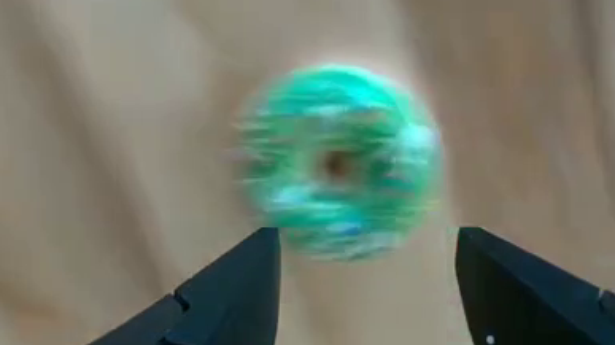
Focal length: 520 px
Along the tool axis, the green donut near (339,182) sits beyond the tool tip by two centimetres.
